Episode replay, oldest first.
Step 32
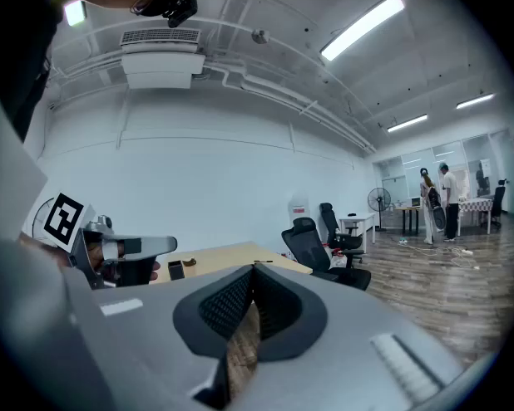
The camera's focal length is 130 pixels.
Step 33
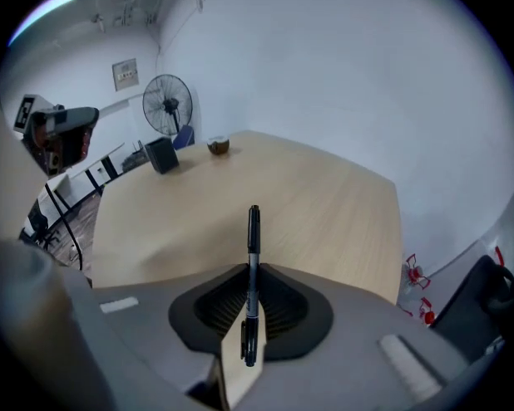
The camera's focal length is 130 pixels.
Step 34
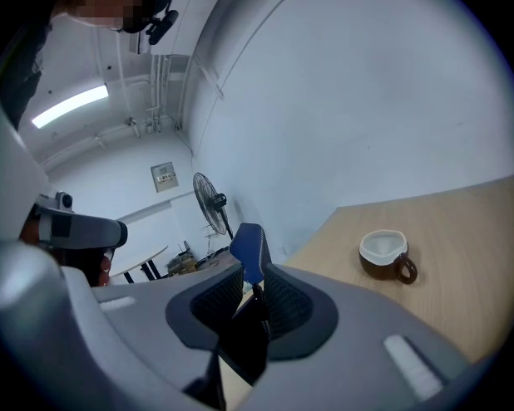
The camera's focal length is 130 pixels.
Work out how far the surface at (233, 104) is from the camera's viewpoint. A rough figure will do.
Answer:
Its depth is about 1.0m.
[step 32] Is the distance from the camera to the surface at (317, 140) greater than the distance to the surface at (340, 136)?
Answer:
no
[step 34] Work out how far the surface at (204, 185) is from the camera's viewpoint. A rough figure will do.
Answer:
1.5m from the camera.
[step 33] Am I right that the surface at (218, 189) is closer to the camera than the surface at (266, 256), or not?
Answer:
no
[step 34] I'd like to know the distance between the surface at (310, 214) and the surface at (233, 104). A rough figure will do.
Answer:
I get 1.2m.
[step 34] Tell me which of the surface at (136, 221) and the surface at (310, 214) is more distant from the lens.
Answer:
The surface at (136, 221) sits farther back.
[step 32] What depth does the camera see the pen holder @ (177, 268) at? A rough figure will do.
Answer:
Its depth is about 0.7m.
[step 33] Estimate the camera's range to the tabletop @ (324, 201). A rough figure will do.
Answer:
Estimated at 0.3m.
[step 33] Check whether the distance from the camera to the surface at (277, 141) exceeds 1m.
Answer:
no
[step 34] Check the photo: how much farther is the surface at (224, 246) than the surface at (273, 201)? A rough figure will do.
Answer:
The gap is 1.8m.
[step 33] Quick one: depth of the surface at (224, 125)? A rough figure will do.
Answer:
Approximately 1.1m.
